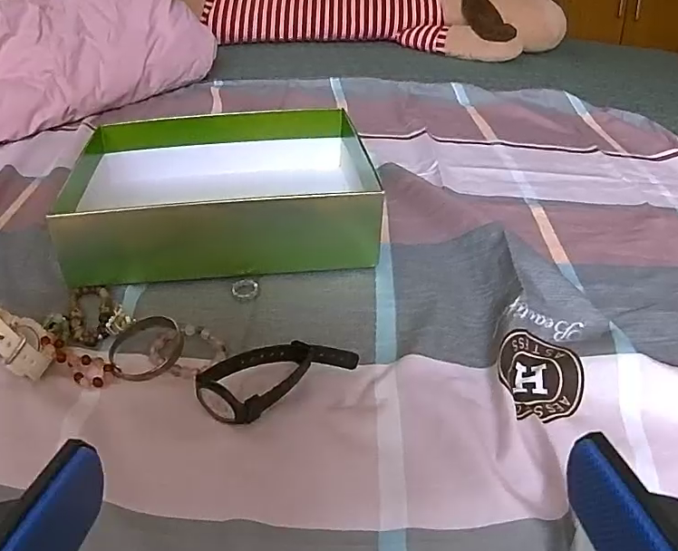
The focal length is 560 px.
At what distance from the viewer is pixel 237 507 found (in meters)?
0.294

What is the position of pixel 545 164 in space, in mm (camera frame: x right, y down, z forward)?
(263, -142, 670)

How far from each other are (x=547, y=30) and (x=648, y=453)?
3.514ft

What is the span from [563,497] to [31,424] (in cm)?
34.5

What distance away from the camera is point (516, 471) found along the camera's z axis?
31.3 centimetres

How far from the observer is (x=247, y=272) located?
460 mm

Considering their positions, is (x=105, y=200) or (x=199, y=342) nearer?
(x=199, y=342)

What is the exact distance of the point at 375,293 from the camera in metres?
0.454

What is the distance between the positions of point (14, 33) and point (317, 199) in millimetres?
646

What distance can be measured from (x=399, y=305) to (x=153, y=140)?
0.335 metres

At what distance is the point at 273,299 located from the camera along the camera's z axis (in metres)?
0.446

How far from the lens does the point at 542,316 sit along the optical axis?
41.4cm

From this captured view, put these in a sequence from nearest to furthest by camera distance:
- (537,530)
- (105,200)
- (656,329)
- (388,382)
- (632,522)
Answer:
(632,522) → (537,530) → (388,382) → (656,329) → (105,200)

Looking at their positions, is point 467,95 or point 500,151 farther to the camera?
point 467,95

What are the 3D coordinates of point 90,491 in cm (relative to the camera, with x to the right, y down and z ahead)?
(-5.0, 4.3, 9.8)

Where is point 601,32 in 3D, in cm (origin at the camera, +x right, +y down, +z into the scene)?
(76.4, -71.0, 139.0)

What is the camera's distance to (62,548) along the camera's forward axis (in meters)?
0.085

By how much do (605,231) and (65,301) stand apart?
53.0cm

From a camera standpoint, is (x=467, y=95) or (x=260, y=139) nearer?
(x=260, y=139)

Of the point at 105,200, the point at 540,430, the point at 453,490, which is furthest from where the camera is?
the point at 105,200

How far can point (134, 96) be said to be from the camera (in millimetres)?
798

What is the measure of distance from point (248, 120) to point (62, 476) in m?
0.541

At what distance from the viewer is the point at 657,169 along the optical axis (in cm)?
67.8
